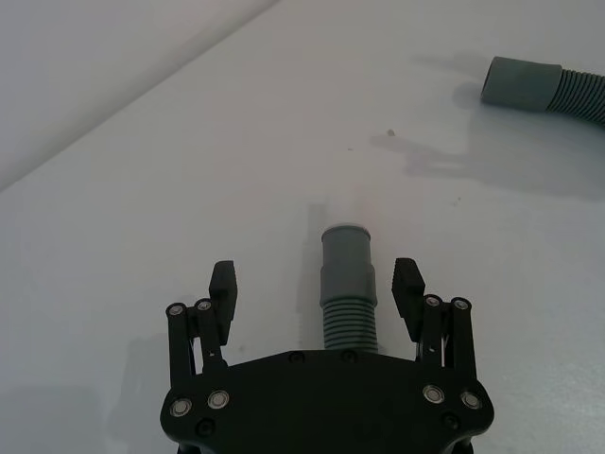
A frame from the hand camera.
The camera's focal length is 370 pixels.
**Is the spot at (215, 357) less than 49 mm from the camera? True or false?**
False

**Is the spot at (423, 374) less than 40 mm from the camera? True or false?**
False

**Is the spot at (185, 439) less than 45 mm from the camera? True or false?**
False

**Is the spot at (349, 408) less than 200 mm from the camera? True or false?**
True

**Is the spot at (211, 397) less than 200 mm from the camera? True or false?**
True

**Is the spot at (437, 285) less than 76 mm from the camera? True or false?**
False

